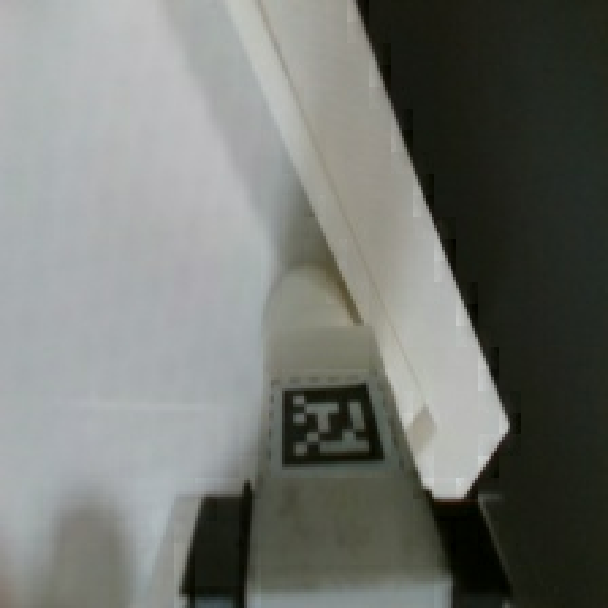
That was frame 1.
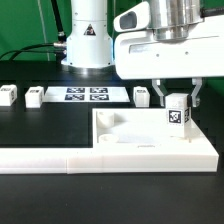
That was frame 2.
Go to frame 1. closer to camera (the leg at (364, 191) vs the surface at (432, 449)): leg at (364, 191)
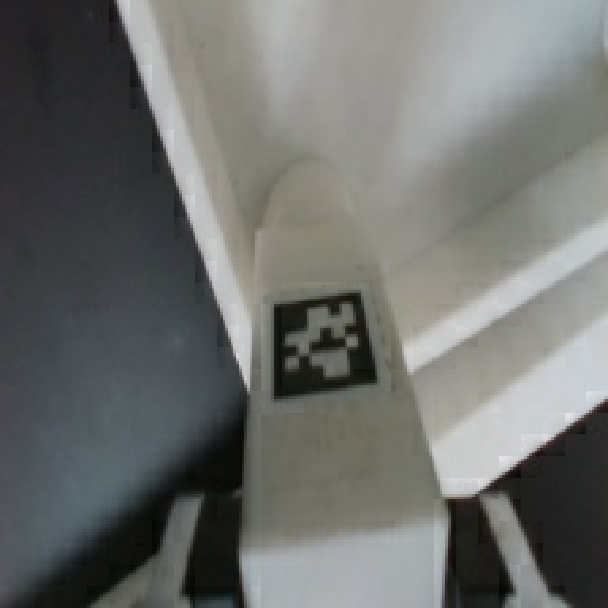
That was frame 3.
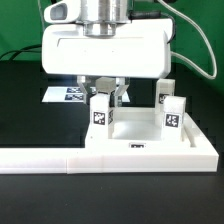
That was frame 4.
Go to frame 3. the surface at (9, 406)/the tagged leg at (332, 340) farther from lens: surface at (9, 406)
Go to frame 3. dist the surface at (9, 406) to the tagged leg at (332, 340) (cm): 14.2
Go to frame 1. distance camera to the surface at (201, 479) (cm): 16.3
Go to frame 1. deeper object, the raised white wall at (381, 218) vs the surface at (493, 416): surface at (493, 416)
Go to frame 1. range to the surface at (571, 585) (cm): 20.9
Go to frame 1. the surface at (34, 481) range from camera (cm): 15.1
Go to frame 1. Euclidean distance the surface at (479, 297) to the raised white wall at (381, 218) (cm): 6.4
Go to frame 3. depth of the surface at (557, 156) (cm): 14.9
